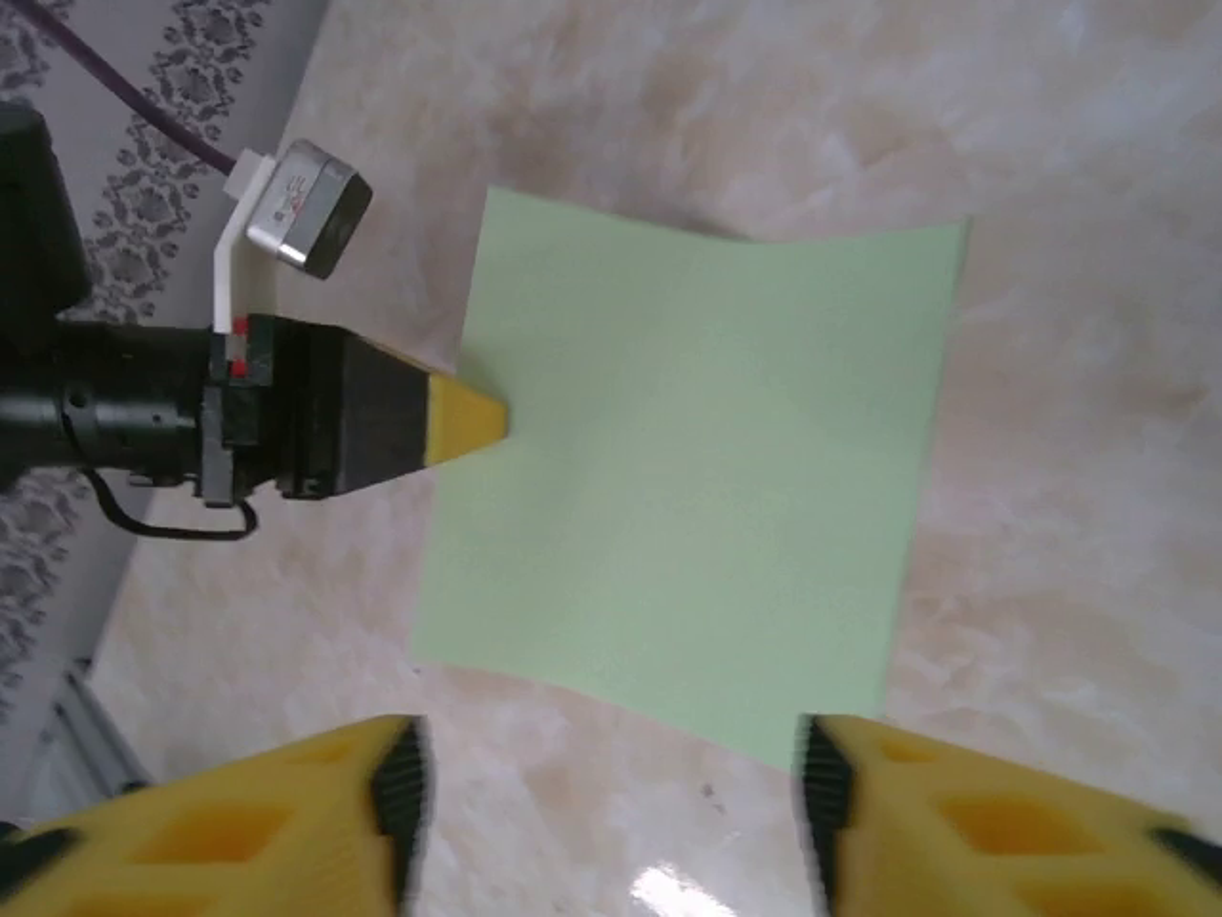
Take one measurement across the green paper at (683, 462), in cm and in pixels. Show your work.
True size ≈ 20.0 cm
Opposite edges: (641, 711), (721, 242)
Size in pixels = √((721 − 641)² + (711 − 242)²) = 476 px
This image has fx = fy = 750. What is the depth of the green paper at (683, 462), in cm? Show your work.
Distance = focal length × true size / size in pixels = 750 × 20.0 / 476 = 31.5 cm
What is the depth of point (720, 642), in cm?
28.0
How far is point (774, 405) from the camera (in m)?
0.292
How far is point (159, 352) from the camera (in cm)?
27.1
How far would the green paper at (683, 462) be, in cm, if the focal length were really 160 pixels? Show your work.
Distance = focal length × true size / size in pixels = 160 × 20.0 / 476 = 6.7 cm
